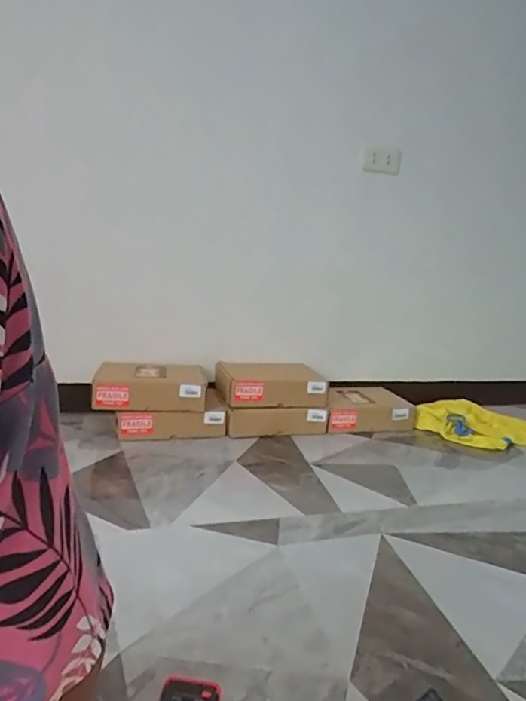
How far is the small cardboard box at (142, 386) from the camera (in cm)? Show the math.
Endpoints: (91, 386), (206, 388)
Actual size ≈ 28.5 cm
Apparent size = sqrt((206 - 91)^2 + (388 - 386)^2) = 115 px
Focal length ≈ 490 px
Depth = focal length * actual size / apparent size = 490 * 28.5 / 115 = 121.4 cm
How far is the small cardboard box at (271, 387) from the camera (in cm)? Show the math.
Endpoints: (215, 384), (328, 386)
Actual size ≈ 30.2 cm
Apparent size = sqrt((328 - 215)^2 + (386 - 384)^2) = 113 px
Depth = focal length * actual size / apparent size = 490 * 30.2 / 113 = 131.0 cm
